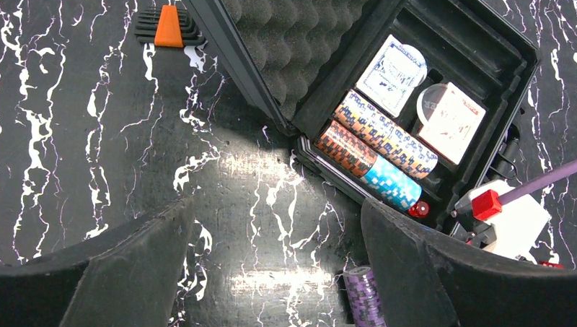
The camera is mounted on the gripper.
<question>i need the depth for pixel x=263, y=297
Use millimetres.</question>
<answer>The depth is 354 millimetres.</answer>
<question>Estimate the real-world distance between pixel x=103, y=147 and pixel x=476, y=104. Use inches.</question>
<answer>Estimated: 18.4 inches.</answer>
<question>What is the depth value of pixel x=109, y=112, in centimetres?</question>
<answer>I'd say 34.3 centimetres.</answer>
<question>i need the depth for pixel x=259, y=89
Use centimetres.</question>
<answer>It's 26.2 centimetres away.</answer>
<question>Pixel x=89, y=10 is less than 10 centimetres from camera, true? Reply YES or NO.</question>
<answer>NO</answer>
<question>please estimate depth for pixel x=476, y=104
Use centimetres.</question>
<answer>About 42.1 centimetres.</answer>
